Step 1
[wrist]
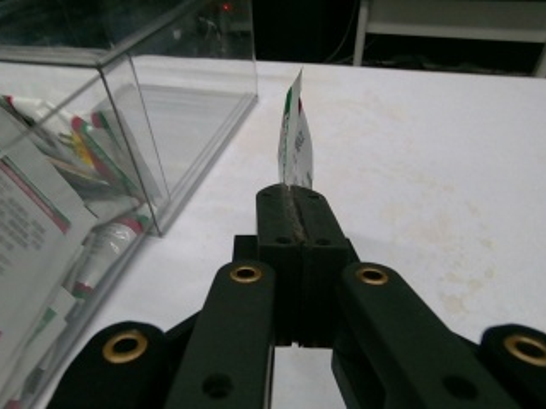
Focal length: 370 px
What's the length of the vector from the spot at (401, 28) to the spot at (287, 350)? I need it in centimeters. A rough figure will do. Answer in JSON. {"result_cm": 177}
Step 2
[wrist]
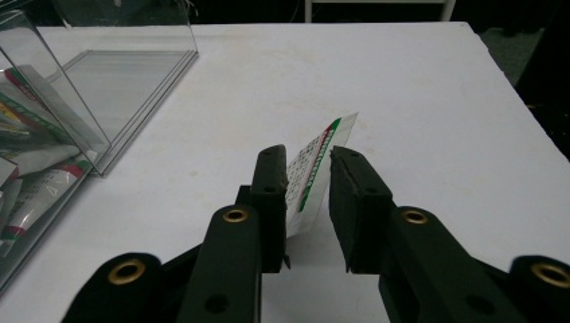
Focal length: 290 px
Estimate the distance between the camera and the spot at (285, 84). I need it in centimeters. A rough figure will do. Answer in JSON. {"result_cm": 28}
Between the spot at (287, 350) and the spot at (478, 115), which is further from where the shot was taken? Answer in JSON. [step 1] {"result": "spot at (478, 115)"}
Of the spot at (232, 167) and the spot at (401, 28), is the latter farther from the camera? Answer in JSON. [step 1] {"result": true}
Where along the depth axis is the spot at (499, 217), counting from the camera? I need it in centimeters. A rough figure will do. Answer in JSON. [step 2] {"result_cm": 17}
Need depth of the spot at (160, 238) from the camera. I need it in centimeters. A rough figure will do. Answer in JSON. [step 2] {"result_cm": 17}
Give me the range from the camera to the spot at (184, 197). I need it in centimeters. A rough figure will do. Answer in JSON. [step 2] {"result_cm": 19}
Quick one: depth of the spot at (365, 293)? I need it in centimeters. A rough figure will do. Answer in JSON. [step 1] {"result_cm": 7}
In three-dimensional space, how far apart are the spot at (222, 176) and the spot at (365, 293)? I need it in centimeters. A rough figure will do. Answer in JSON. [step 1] {"result_cm": 21}
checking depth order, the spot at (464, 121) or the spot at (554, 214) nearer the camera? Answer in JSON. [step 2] {"result": "spot at (554, 214)"}
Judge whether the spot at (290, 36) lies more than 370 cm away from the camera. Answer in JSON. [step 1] {"result": false}
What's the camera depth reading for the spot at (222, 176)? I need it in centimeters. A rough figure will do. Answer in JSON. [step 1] {"result_cm": 27}
